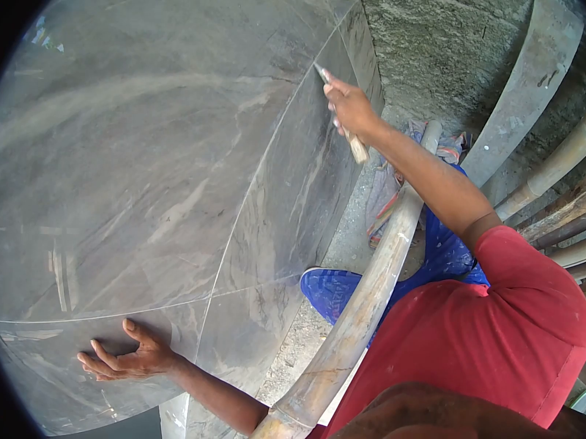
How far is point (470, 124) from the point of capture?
1.992 feet

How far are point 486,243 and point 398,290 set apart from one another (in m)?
0.362

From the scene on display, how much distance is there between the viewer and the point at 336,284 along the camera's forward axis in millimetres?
688

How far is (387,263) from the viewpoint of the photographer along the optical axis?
13.72 inches

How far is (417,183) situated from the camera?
31.3 centimetres

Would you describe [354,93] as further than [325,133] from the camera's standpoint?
No

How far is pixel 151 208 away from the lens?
222 mm

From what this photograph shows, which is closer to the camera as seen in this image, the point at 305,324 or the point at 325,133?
the point at 325,133

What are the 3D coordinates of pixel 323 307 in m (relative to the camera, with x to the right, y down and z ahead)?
(0.095, 0.290, 0.692)

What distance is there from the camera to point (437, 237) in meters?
0.511

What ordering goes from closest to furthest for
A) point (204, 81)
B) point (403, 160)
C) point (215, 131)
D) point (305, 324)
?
point (204, 81), point (215, 131), point (403, 160), point (305, 324)

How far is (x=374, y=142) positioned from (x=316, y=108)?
0.166 m

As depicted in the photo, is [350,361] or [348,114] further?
[348,114]

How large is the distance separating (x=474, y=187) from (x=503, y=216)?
356mm

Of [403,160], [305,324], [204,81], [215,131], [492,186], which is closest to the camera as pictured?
[204,81]

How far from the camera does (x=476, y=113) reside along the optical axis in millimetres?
520

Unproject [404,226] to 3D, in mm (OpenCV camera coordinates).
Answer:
(216, 13, 399)

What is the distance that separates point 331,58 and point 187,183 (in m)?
0.377

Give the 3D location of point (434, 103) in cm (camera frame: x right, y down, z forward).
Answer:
(51.4, -43.8, 62.7)

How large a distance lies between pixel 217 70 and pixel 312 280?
659 millimetres

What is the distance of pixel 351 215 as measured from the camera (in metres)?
0.902

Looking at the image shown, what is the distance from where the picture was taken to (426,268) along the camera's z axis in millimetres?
518

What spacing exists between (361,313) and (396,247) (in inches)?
5.55
